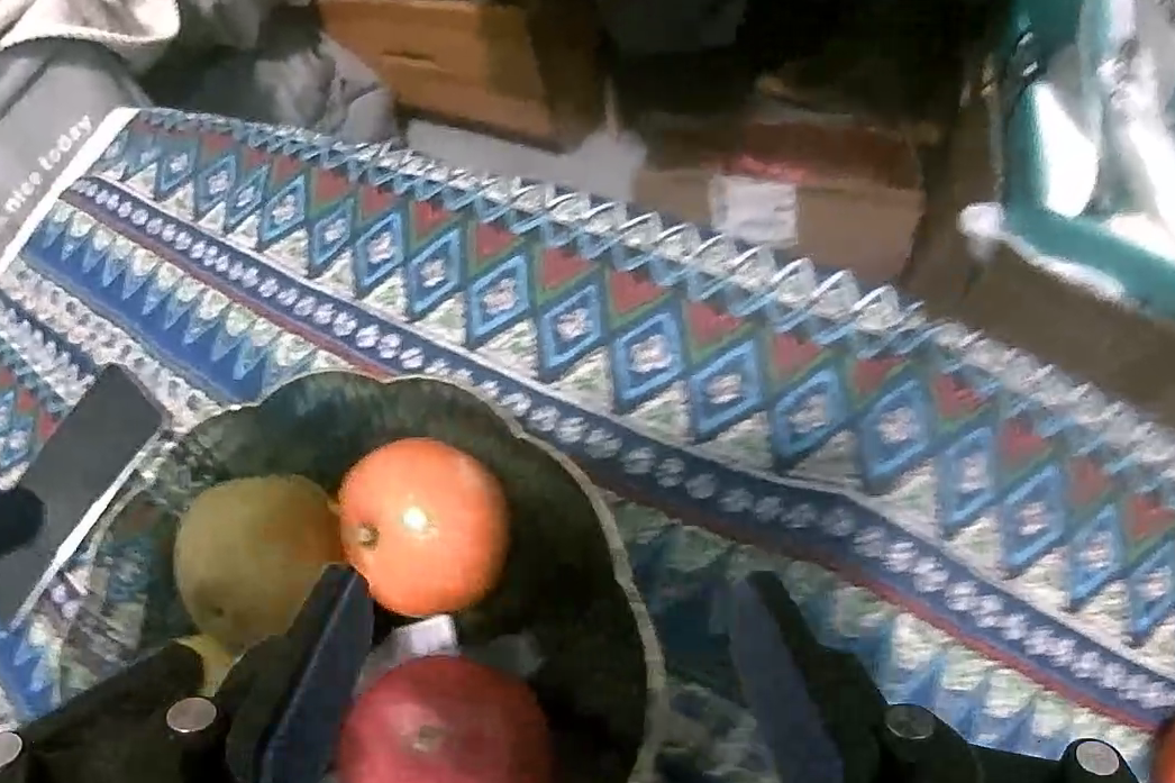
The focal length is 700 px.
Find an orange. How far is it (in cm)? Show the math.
Location: (427, 525)
Edge pixels: (411, 438), (438, 614)
Size in the image = √((438 − 411)² + (614 − 438)²) = 178 px
Physical size ≈ 6.1 cm
Depth = focal length × physical size / size in the image = 700 × 6.1 / 178 = 24.0 cm
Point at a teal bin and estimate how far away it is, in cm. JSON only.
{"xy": [1045, 12], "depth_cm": 32.9}
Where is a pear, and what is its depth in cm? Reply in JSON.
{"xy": [252, 545], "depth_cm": 22.0}
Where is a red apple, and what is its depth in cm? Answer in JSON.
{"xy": [446, 758], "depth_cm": 17.6}
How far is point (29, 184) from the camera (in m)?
0.41
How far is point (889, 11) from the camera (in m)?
0.40
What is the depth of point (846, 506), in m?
0.21
